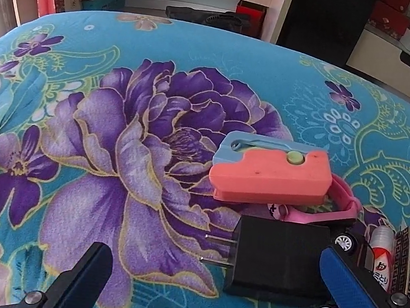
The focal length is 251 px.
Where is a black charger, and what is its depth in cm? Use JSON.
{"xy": [277, 262], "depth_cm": 11.0}
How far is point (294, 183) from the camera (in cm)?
13.0
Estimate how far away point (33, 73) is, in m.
0.188
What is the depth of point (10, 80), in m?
0.177
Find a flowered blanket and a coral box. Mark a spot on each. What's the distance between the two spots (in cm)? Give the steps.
Flowered blanket: at (96, 136), depth ≈ 15.9 cm
Coral box: at (269, 177), depth ≈ 13.3 cm
Difference across the image ≈ 11.5 cm
Depth difference = 15.9 − 13.3 = 2.6 cm
Distance = √(difference across the image² + depth difference²) = √(11.5² + 2.6²) = 11.8 cm
